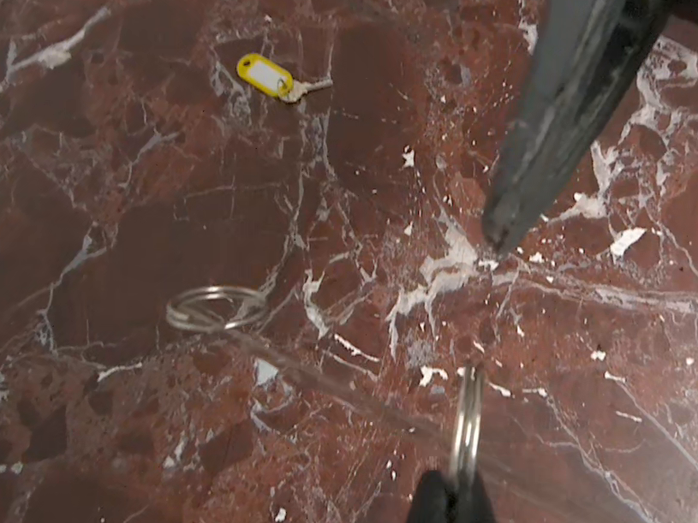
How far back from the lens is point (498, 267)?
around 37.3 centimetres
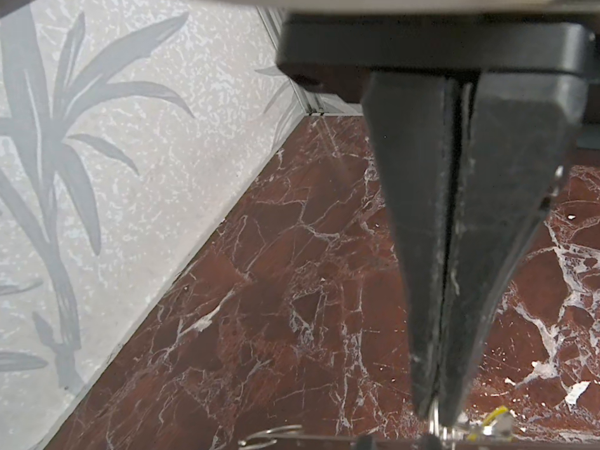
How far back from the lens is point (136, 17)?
around 66.5 centimetres
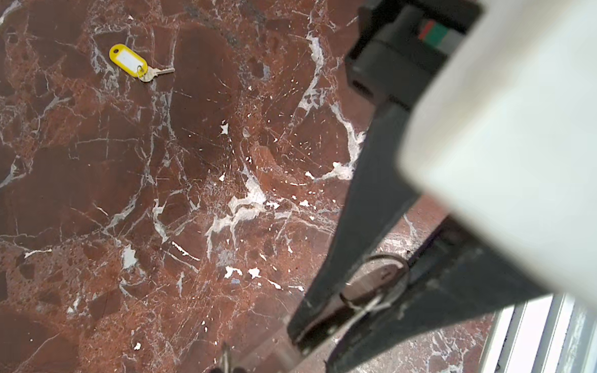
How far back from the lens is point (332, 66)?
around 39.4 centimetres
